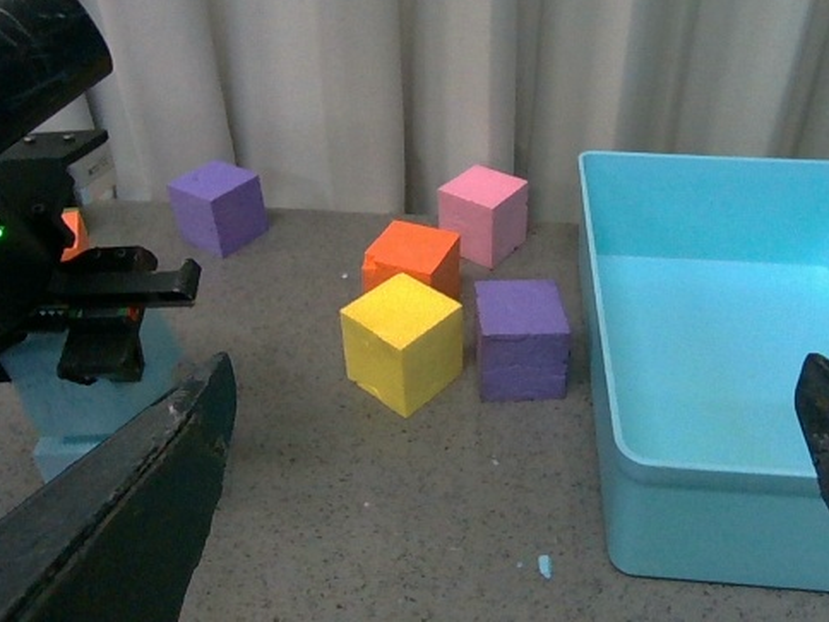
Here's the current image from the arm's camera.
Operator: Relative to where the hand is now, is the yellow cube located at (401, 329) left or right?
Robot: left
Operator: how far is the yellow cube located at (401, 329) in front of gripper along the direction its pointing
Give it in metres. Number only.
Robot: 0.269
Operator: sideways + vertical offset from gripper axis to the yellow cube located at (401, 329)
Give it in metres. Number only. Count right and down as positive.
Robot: -0.037, 0.212
